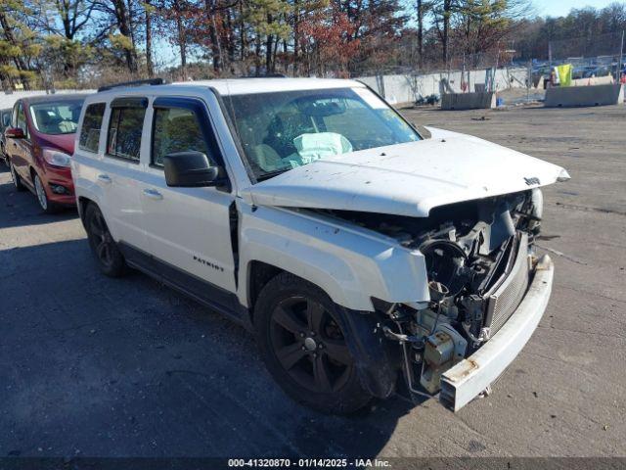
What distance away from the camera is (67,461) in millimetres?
2834

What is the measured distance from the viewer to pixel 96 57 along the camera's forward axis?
102ft

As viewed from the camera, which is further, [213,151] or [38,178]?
[38,178]

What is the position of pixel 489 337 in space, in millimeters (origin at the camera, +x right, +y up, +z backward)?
(912, -528, -2592)

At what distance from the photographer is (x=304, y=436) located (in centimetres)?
290

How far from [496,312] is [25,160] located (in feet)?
29.8

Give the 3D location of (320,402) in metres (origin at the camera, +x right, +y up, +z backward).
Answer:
(0.04, -1.00, -2.99)

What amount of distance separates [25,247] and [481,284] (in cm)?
636

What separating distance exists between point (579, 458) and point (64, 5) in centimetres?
3420

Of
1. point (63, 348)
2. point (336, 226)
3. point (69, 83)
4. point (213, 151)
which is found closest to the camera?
point (336, 226)

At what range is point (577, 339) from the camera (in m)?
3.71

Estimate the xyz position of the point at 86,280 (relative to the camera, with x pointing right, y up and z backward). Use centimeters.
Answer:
(-248, -50, -550)

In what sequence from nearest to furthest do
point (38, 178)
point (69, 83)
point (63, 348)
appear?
point (63, 348)
point (38, 178)
point (69, 83)

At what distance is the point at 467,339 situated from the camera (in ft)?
8.48

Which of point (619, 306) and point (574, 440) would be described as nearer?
point (574, 440)

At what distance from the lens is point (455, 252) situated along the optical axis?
271 centimetres

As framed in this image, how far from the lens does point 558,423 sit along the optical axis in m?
2.87

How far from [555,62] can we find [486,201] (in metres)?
33.1

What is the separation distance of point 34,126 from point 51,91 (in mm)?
16921

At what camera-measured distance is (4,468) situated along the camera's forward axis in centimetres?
281

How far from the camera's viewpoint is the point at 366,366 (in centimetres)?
256

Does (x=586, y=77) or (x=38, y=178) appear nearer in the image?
(x=38, y=178)

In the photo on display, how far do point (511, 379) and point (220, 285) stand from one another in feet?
6.78
